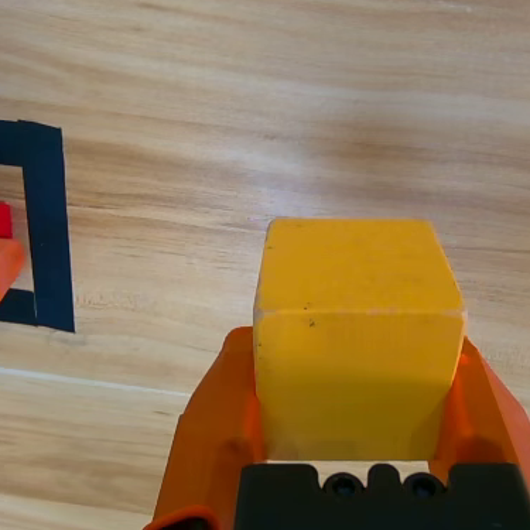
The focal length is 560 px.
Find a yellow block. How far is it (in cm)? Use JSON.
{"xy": [359, 314], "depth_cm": 10.2}
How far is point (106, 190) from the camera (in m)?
0.253
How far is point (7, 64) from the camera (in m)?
0.234
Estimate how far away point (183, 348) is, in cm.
28.5
